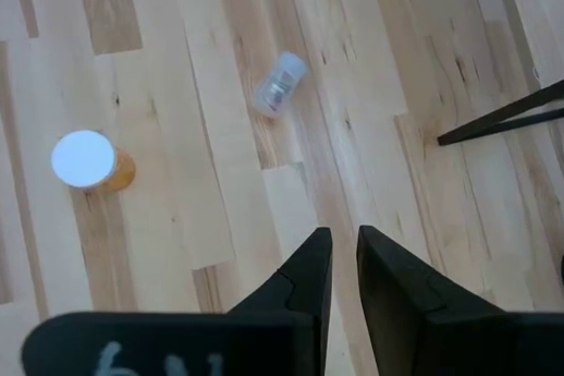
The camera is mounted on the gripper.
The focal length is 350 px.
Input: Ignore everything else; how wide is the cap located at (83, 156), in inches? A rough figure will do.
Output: About 2 in, judging by the image.
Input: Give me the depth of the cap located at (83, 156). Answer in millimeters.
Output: The depth is 270 mm.
